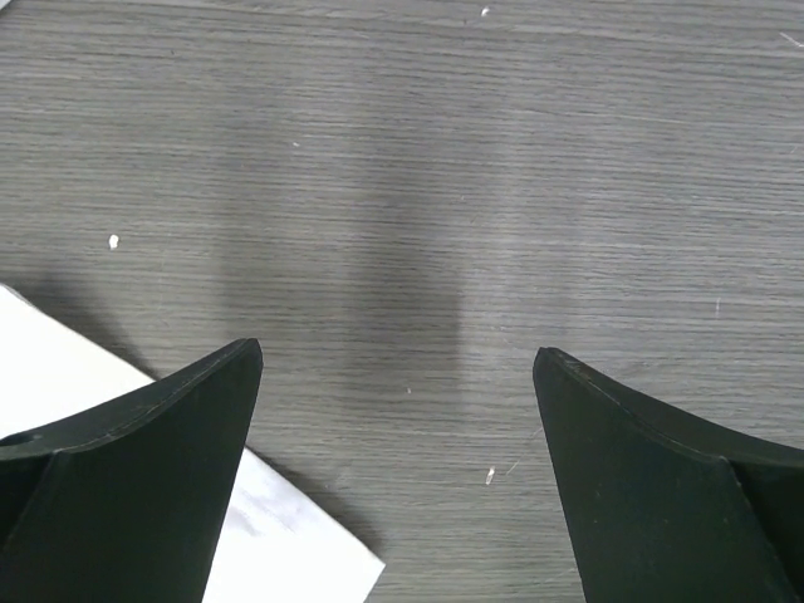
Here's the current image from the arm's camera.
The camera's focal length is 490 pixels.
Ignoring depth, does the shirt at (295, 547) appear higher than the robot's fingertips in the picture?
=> No.
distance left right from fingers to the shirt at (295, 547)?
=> That's 42 millimetres to the left.
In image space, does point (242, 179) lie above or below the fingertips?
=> In the picture, point (242, 179) is above the fingertips.
